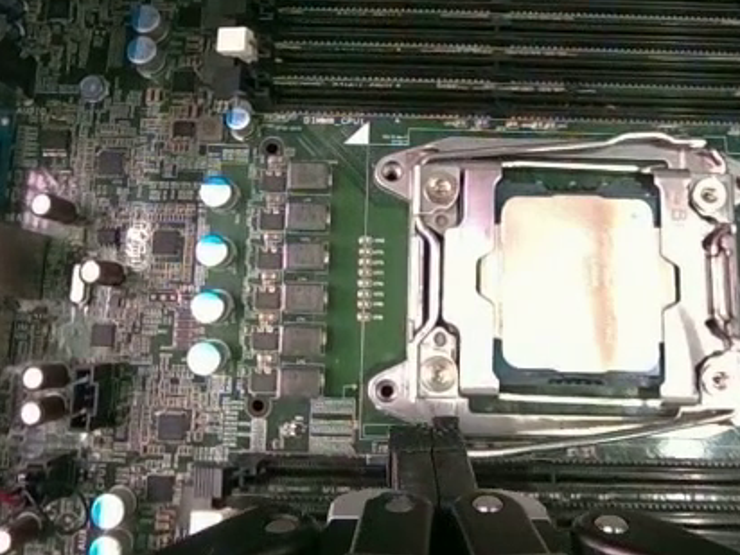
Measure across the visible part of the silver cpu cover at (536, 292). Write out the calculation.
True size ≈ 8.3 cm
Edges: (409, 296), (739, 286)
Apparent size = √((739 − 409)² + (296 − 286)²) = 330 px
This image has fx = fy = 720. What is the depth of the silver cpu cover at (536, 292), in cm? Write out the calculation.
Depth = focal length × true size ÷ apparent size = 720 × 8.3 ÷ 330 = 18.1 cm
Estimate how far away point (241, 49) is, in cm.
17.6
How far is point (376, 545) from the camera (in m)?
0.10
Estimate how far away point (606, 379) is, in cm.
17.5
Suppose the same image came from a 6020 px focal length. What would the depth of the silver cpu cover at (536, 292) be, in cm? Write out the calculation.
Depth = focal length × true size ÷ apparent size = 6020 × 8.3 ÷ 330 = 151.4 cm
